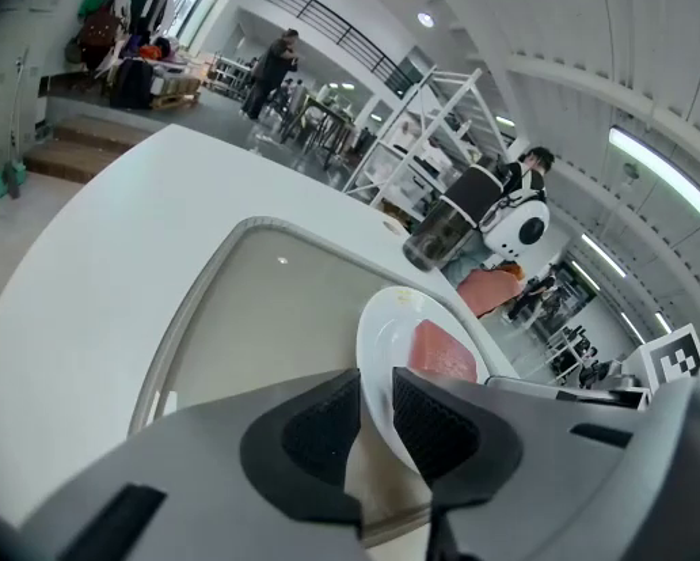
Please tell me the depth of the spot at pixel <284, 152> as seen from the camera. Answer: Close to 230.0 cm.
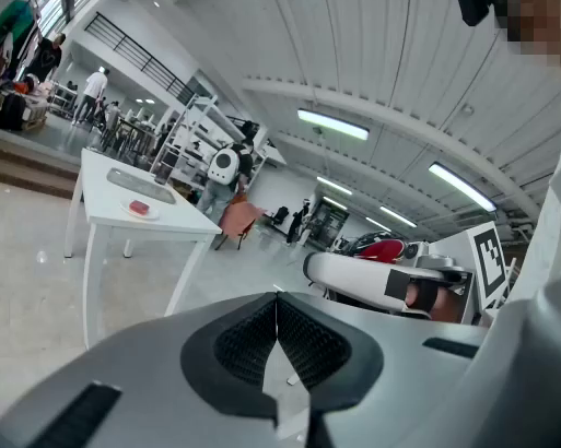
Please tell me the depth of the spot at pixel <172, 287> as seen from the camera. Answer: Close to 117.8 cm.
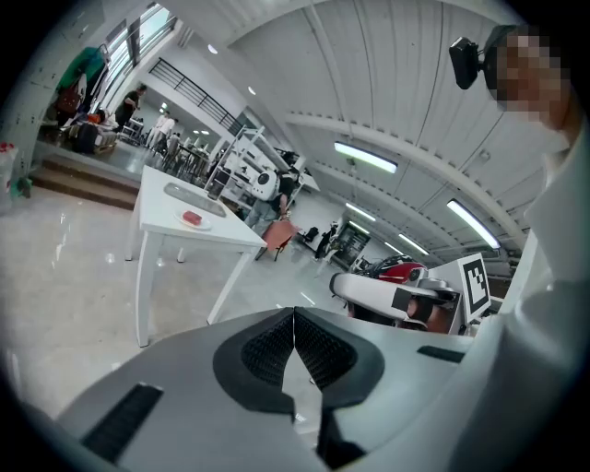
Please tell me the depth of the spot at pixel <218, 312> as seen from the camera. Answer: Close to 80.9 cm.
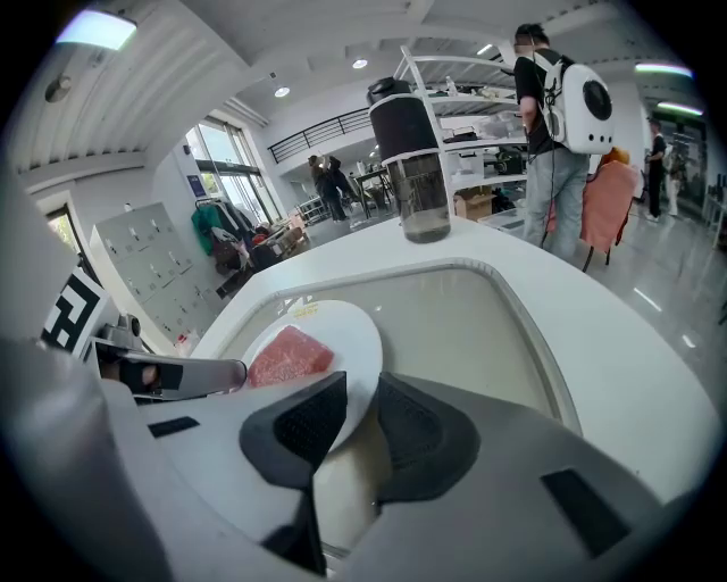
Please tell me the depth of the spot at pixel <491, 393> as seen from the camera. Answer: Close to 8.0 cm.
